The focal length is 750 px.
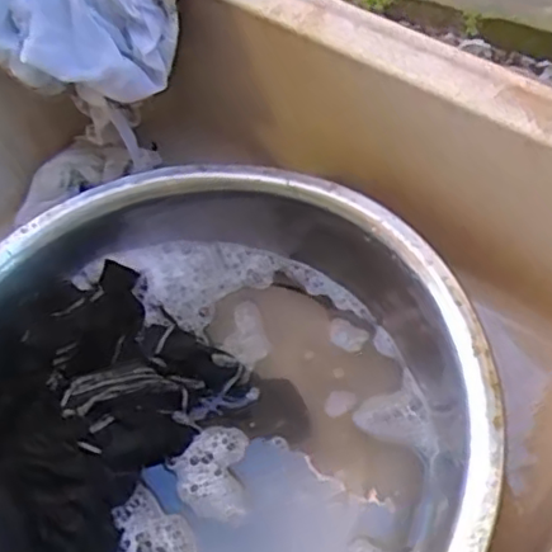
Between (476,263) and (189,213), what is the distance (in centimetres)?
24.6

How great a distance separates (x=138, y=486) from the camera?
1.754 ft

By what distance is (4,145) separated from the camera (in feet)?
2.162

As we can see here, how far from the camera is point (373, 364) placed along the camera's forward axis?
0.576 meters

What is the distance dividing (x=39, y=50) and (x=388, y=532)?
0.428 metres

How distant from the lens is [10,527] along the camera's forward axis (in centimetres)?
48.2

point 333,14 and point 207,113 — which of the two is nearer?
point 333,14

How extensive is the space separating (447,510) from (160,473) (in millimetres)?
199

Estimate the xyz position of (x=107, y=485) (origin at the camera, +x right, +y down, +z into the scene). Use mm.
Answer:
(-117, 144, 535)

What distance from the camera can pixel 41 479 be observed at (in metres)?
0.508

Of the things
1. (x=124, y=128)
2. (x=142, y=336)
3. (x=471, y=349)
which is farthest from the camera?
(x=124, y=128)

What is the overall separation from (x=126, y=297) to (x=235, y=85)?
0.204m

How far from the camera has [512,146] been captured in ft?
1.567

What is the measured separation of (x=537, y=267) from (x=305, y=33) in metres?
0.244

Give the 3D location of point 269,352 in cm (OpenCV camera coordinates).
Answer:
(-0.5, 5.8, 58.6)

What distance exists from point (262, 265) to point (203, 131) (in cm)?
15.8

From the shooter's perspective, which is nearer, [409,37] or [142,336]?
[409,37]

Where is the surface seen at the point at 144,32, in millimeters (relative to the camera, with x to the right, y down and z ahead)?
(-102, -189, 568)

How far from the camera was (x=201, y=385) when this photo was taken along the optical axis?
56.8 centimetres

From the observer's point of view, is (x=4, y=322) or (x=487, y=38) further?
(x=487, y=38)

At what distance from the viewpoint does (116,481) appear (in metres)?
0.537

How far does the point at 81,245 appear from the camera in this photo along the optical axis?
2.047 feet

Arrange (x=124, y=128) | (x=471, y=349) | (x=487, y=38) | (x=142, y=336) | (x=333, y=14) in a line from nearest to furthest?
(x=471, y=349), (x=333, y=14), (x=142, y=336), (x=124, y=128), (x=487, y=38)
